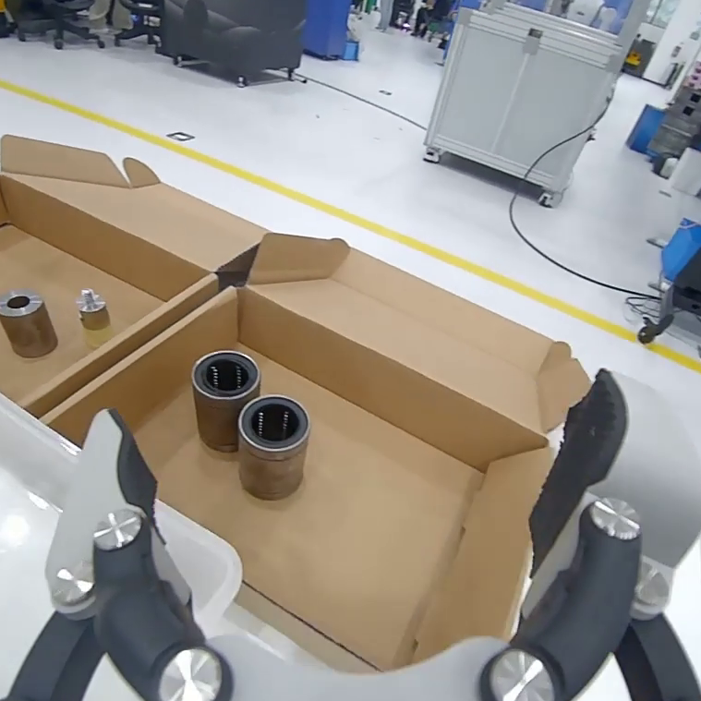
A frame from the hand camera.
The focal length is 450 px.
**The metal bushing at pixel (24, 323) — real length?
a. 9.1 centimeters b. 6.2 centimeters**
b

